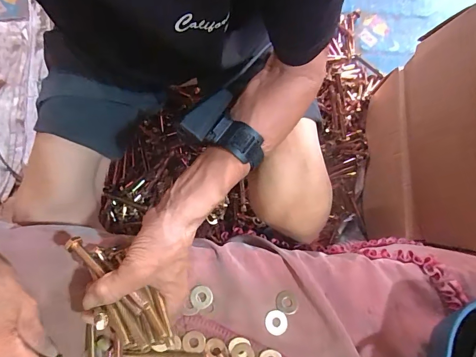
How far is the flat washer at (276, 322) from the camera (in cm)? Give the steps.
Edge pixels: (276, 309), (276, 336)
Real size ≈ 3.0 cm
Size in pixels = 336 − 309 = 27 px
Focal length ≈ 350 px
Depth = focal length × real size / size in pixels = 350 × 3.0 / 27 = 38.9 cm
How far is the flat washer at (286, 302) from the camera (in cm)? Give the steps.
Edge pixels: (286, 290), (286, 314)
Real size ≈ 2.8 cm
Size in pixels = 314 − 290 = 24 px
Depth = focal length × real size / size in pixels = 350 × 2.8 / 24 = 40.8 cm
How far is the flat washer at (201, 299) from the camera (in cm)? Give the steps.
Edge pixels: (200, 284), (200, 310)
Real size ≈ 3.0 cm
Size in pixels = 310 − 284 = 26 px
Depth = focal length × real size / size in pixels = 350 × 3.0 / 26 = 40.4 cm
